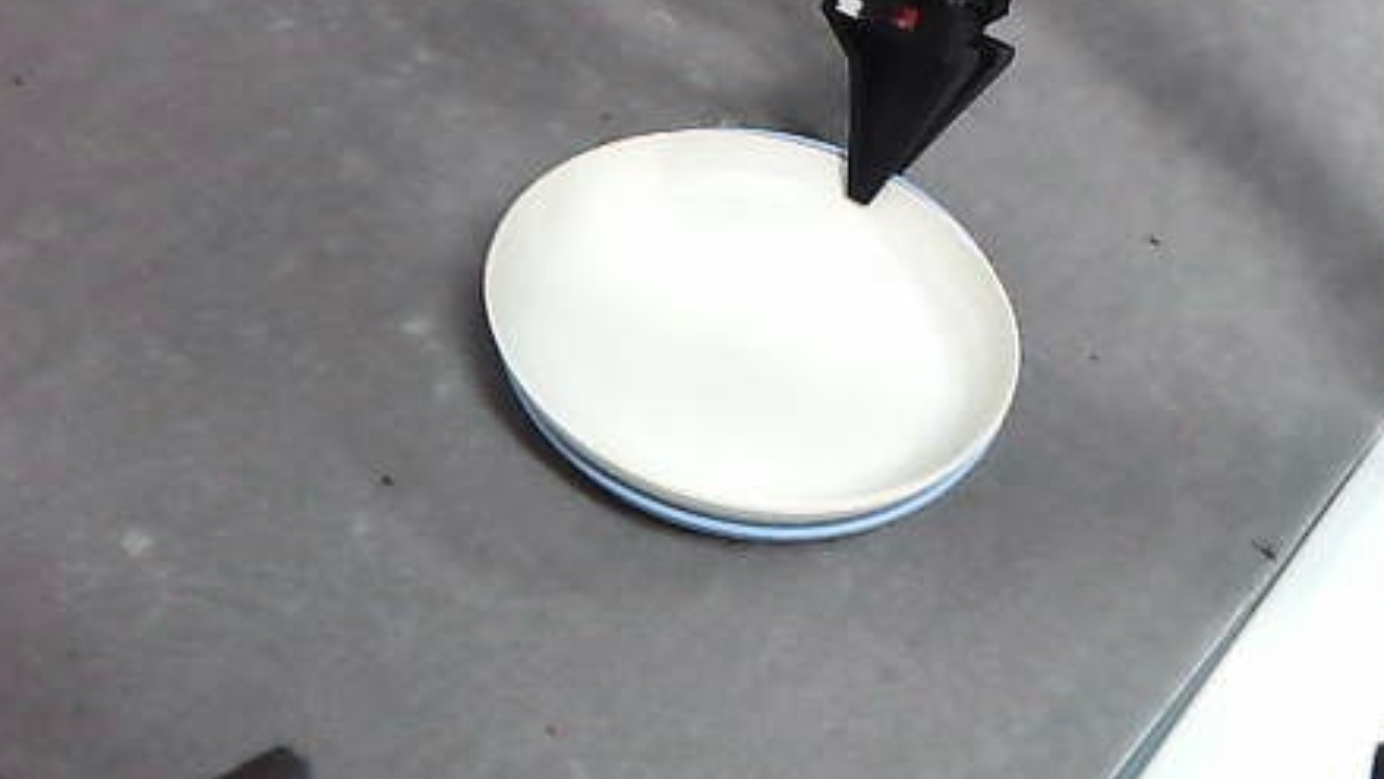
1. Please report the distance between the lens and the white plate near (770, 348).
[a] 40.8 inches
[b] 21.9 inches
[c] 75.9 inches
[b] 21.9 inches
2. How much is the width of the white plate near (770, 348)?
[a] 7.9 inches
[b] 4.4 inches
[a] 7.9 inches
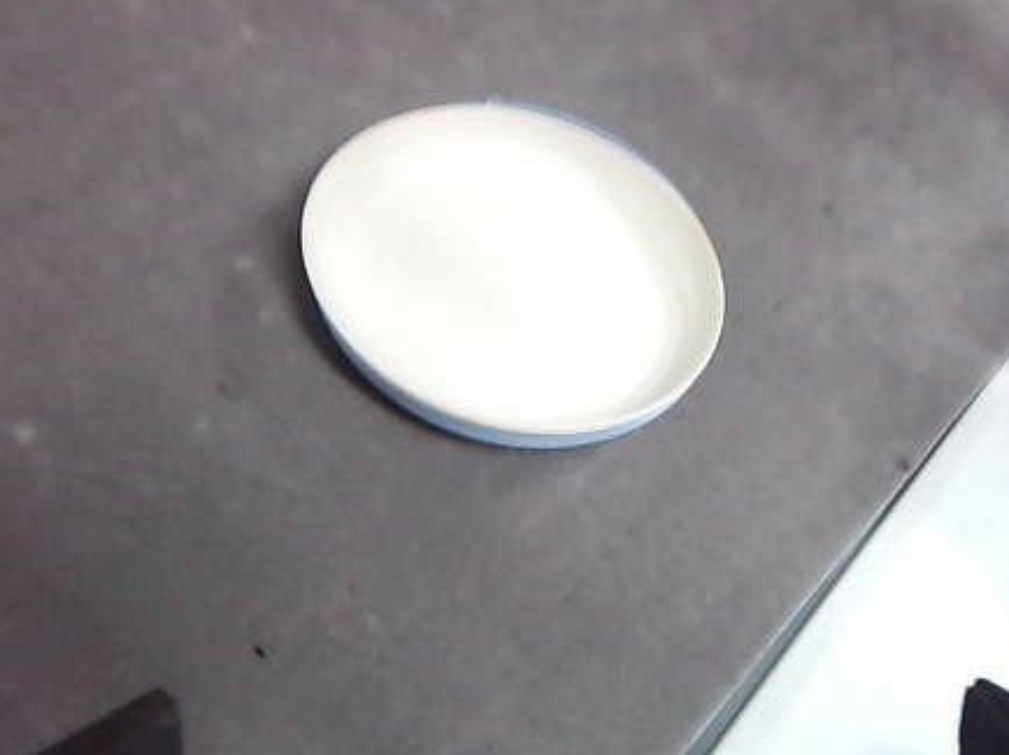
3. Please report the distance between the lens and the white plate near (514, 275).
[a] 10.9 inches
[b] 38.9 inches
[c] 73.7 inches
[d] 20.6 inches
[d] 20.6 inches
